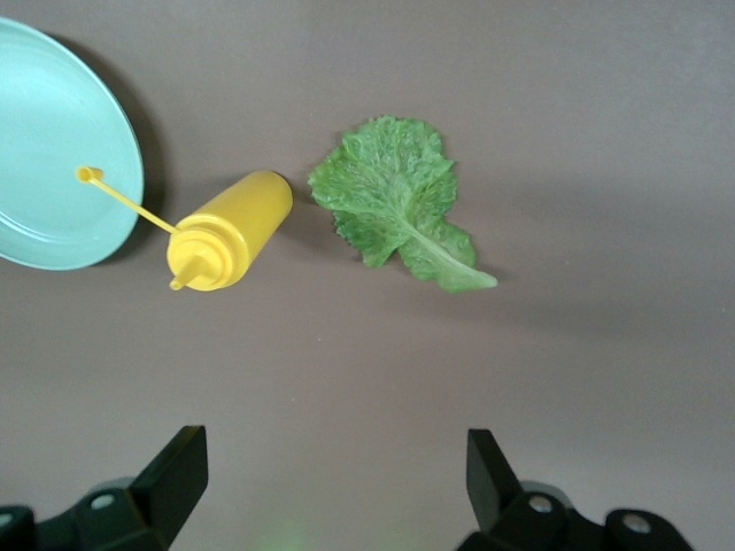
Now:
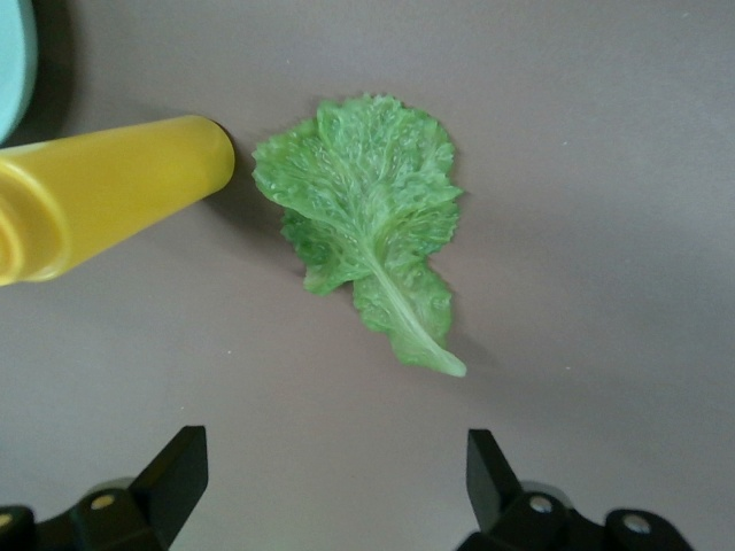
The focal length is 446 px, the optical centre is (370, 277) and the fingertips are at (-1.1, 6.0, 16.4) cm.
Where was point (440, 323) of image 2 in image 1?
[468, 256]
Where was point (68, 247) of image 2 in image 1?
[247, 256]
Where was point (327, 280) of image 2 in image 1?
[381, 253]
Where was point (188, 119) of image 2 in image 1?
[257, 174]
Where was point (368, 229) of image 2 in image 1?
[399, 207]
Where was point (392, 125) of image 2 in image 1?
[393, 134]
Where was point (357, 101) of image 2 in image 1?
[367, 125]
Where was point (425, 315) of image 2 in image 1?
[456, 254]
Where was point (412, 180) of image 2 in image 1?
[419, 164]
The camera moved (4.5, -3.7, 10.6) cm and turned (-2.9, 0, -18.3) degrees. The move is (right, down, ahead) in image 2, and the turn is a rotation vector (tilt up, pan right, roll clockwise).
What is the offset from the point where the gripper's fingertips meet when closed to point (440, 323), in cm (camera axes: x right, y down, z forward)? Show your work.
In image 1: (468, 256)
Lens distortion: small
With the camera's turn undone = (468, 256) rotated by (2.9, 0, 18.3) degrees = (473, 266)
Shift in y = 266 - 323 = -57 px
Pixels from centre = 266 - 277 = -11 px
Depth = (focal length · move down - pixels from centre · move ahead) / shift = (446 · (-3.7) - (-11) · 10.6) / (-57) = (-1650.2 - (-116.6)) / (-57) = -1533.6 / (-57) = 26.9 cm
Right of the camera = (x - centre x) · depth / focal length = (440 - 370) · 26.9 / 446 = 4.2 cm
Down from the camera = (y - centre y) · depth / focal length = (323 - 277) · 26.9 / 446 = 2.8 cm
From the fingertips = (right, down, depth) - fingertips = (4.2, 2.8, 26.9) - (-1.1, 6.0, 16.4) = (5.3, -3.2, 10.5) cm
Between the fingers? no
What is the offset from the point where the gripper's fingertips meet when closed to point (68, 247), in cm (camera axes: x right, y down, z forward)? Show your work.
In image 1: (247, 256)
Lens distortion: small
With the camera's turn undone = (247, 256) rotated by (2.9, 0, 18.3) degrees = (263, 196)
Shift in x = 263 - 68 = 195 px
Pixels from centre = 263 - 370 = -107 px
Depth = (focal length · move right - pixels from centre · move ahead) / shift = (446 · 4.5 - (-107) · 10.6) / 195 = (2007 - (-1134.2)) / 195 = 3141.2 / 195 = 16.1 cm
Right of the camera = (x - centre x) · depth / focal length = (68 - 370) · 16.1 / 446 = -10.9 cm
Down from the camera = (y - centre y) · depth / focal length = (247 - 277) · 16.1 / 446 = -1.1 cm
From the fingertips = (right, down, depth) - fingertips = (-10.9, -1.1, 16.1) - (-1.1, 6.0, 16.4) = (-9.8, -7.1, -0.3) cm
Between the fingers? no
